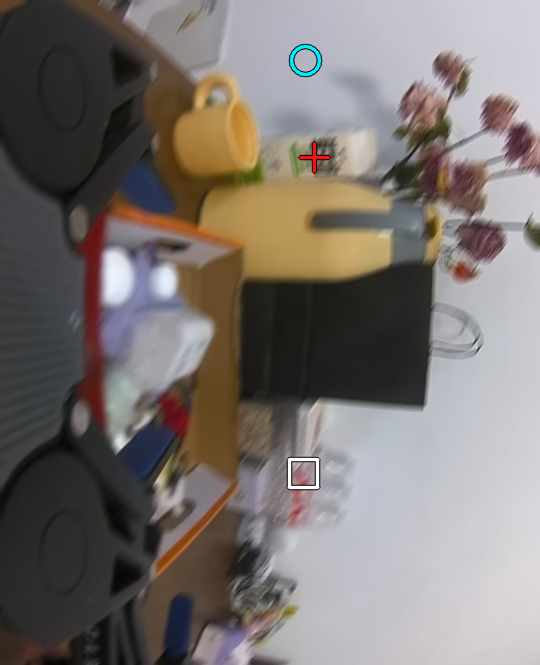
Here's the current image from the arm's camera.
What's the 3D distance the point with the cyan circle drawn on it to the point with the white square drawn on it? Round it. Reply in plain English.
My estimate is 94 centimeters.

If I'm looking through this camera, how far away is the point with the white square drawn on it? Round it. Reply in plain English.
I'd estimate 62 centimeters.

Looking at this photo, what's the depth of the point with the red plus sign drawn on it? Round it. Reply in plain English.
Close to 46 centimeters.

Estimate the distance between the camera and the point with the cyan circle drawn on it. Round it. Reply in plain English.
Close to 60 centimeters.

